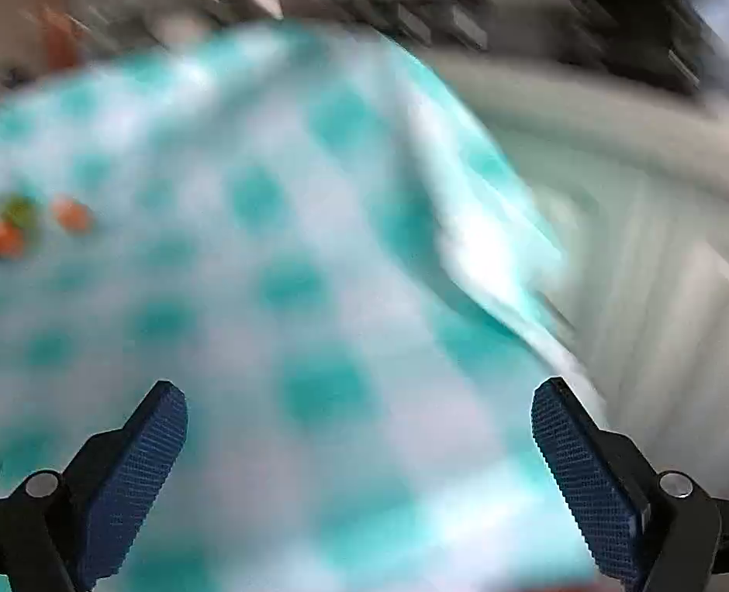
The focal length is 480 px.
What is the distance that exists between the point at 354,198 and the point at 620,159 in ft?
0.815

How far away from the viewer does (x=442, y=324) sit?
1.078 feet

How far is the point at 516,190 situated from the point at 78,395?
1.277 ft

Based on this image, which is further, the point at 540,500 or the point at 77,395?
the point at 77,395

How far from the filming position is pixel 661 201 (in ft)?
1.213

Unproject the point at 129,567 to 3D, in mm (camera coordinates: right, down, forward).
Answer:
(-125, 149, 204)

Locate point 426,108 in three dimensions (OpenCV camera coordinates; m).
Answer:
(0.049, -0.147, 0.352)

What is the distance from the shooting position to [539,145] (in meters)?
0.440

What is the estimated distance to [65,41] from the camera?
1.179m

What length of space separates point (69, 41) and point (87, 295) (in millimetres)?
1345

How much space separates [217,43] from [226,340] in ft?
1.541

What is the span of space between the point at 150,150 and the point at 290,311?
1.227 feet

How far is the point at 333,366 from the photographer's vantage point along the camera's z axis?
312 millimetres

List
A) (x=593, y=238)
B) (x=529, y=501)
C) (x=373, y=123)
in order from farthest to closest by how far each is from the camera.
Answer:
(x=593, y=238), (x=373, y=123), (x=529, y=501)

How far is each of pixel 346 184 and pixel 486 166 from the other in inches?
4.68

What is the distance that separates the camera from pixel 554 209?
1.527 feet

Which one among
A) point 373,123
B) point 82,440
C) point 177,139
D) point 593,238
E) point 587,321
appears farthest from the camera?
point 177,139

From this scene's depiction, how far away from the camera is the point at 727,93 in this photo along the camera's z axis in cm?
40.2

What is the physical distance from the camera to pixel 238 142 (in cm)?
46.0

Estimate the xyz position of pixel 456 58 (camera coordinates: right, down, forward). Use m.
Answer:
(0.106, -0.270, 0.490)

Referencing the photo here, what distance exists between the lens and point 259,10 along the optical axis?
3.304 feet

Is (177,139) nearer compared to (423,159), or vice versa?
(423,159)

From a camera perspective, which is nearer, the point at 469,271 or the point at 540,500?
the point at 540,500
